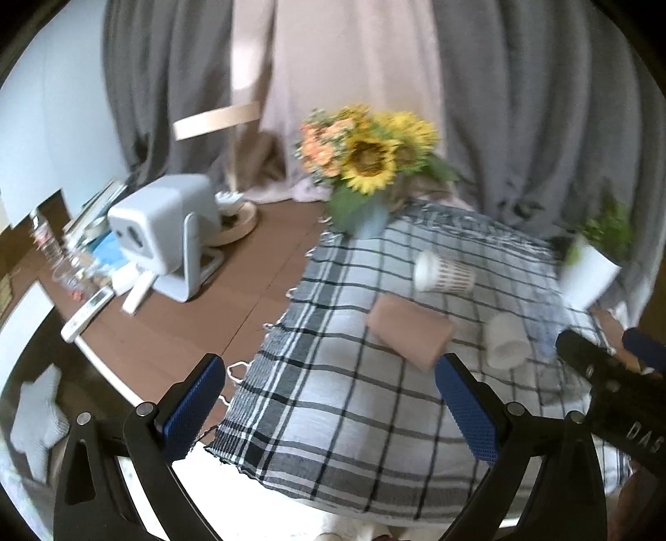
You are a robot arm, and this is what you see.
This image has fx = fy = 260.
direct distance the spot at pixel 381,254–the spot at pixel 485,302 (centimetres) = 23
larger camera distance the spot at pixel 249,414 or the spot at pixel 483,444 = spot at pixel 249,414
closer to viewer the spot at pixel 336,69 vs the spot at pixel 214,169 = spot at pixel 336,69
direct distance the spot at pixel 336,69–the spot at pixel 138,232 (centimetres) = 49
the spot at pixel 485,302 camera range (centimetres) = 40
